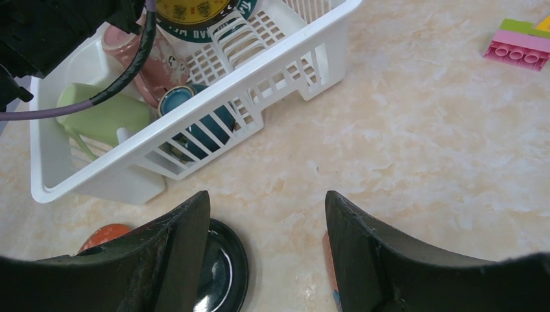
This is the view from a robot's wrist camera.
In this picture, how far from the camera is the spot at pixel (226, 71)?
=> roughly 485mm
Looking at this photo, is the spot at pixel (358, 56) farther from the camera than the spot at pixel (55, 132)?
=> yep
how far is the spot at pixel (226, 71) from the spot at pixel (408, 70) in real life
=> roughly 290mm
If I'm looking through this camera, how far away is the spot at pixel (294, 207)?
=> roughly 367mm
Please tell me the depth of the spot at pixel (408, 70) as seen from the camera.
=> roughly 401mm
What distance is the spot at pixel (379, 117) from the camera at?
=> roughly 384mm
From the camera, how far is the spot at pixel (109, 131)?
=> roughly 399mm
